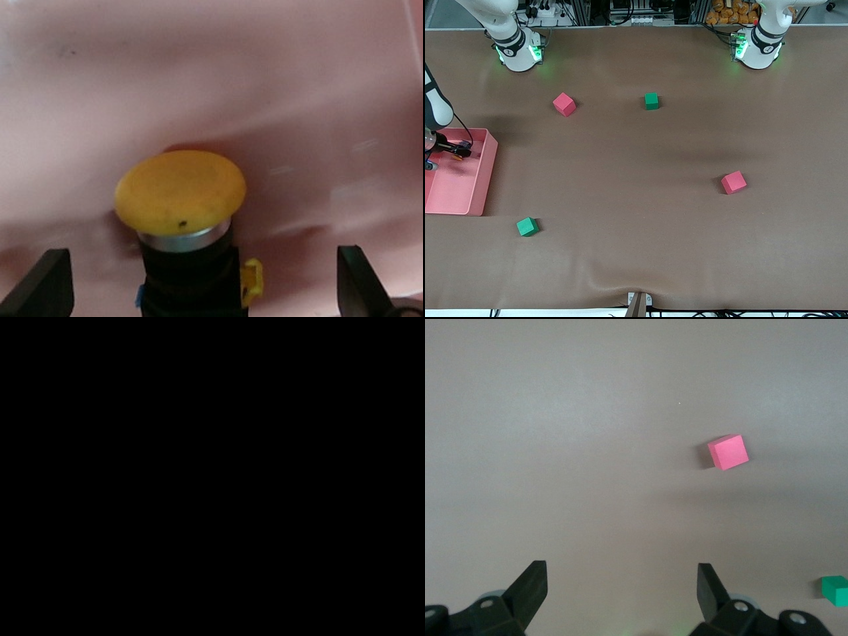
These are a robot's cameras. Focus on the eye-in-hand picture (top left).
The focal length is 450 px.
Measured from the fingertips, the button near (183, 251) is 32 mm away.
